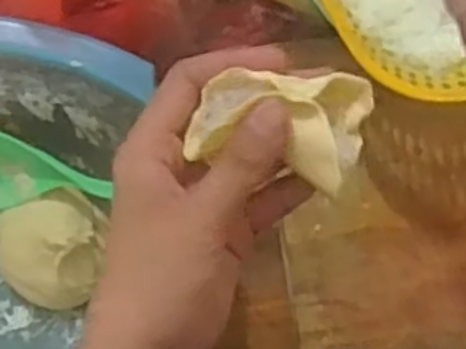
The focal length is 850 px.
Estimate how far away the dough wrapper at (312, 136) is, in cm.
34.6
